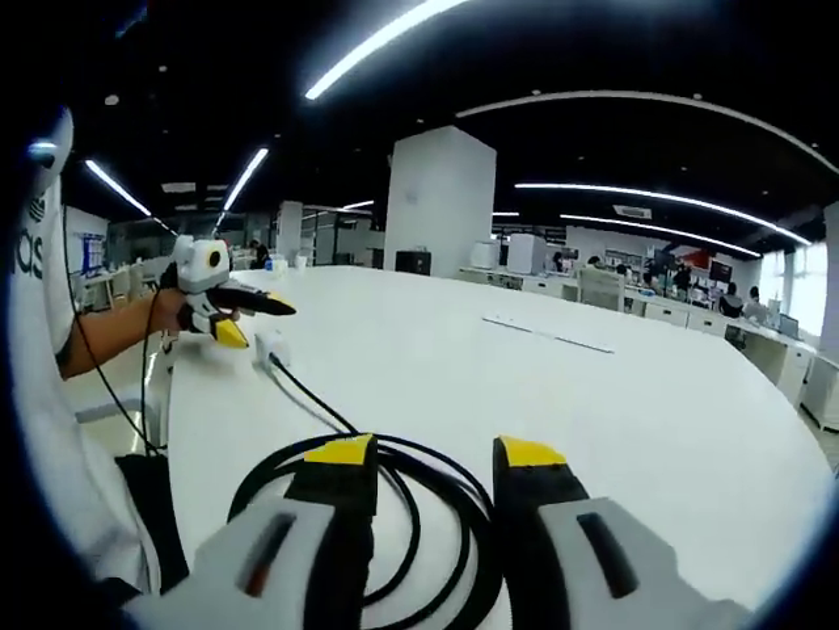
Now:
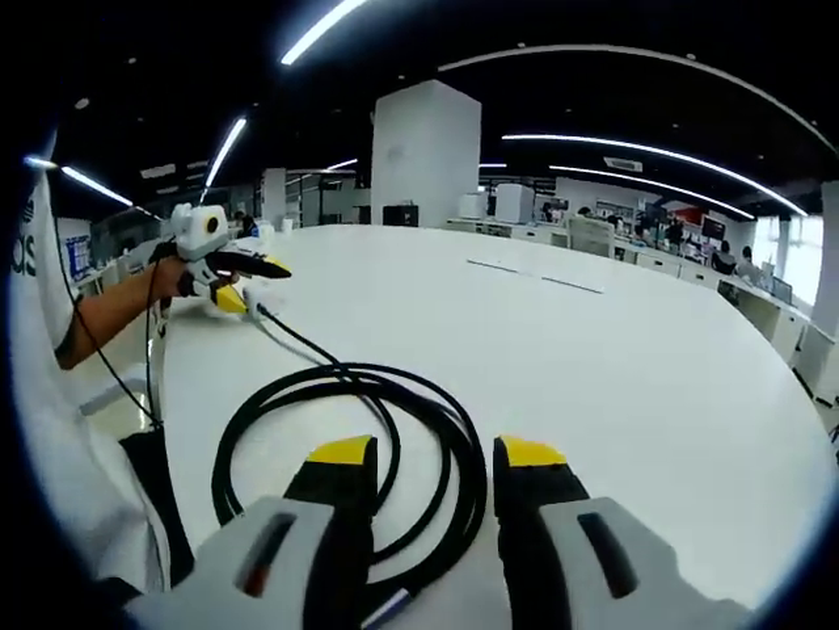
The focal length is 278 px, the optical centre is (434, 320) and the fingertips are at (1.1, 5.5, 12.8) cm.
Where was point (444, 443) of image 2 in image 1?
[463, 520]
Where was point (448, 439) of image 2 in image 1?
[467, 515]
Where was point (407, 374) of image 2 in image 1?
[422, 448]
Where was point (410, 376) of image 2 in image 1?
[426, 449]
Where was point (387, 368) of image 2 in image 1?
[402, 438]
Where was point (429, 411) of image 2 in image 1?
[445, 485]
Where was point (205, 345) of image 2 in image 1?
[210, 386]
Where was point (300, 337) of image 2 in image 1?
[313, 396]
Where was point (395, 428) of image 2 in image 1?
[413, 502]
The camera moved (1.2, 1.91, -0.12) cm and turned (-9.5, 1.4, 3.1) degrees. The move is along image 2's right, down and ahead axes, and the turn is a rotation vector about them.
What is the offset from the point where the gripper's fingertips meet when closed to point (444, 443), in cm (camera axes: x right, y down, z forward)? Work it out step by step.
Same point in image 1: (463, 520)
Lens distortion: too large to triangulate
Depth by eye ≈ 14.0 cm
Right of the camera ≈ 0.5 cm
Down from the camera ≈ 6.6 cm
Offset = (right, down, depth) - fingertips = (0.5, 6.6, 14.0) - (1.1, 5.5, 12.8) = (-0.6, 1.1, 1.2) cm
Between the fingers? maybe
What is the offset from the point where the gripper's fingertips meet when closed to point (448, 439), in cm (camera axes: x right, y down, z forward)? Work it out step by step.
Same point in image 1: (467, 515)
Lens distortion: too large to triangulate
Depth by eye ≈ 14.4 cm
Right of the camera ≈ 0.8 cm
Down from the camera ≈ 6.5 cm
Offset = (right, down, depth) - fingertips = (0.8, 6.5, 14.4) - (1.1, 5.5, 12.8) = (-0.3, 1.0, 1.6) cm
Between the fingers? no
